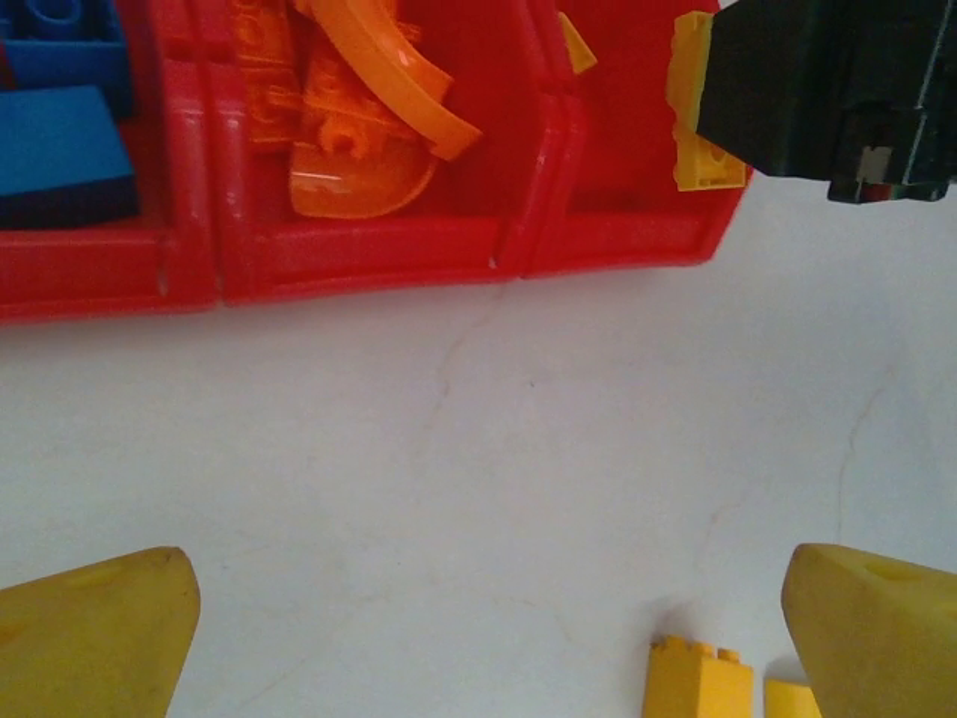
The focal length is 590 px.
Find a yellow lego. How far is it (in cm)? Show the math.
Pixel: (693, 681)
Edge pixels: (648, 676), (752, 676)
Size in pixels = 752 - 648 = 104 px
Real size ≈ 4.5 cm
Distance = focal length × real size / size in pixels = 590 × 4.5 / 104 = 25.5 cm
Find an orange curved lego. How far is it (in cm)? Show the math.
Pixel: (361, 165)
Edge pixels: (291, 186), (379, 103)
Size in pixels = √((379 - 291)² + (186 - 103)²) = 121 px
Real size ≈ 4.8 cm
Distance = focal length × real size / size in pixels = 590 × 4.8 / 121 = 23.4 cm
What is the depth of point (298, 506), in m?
0.217
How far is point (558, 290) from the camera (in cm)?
29.6
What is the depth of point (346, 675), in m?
0.211
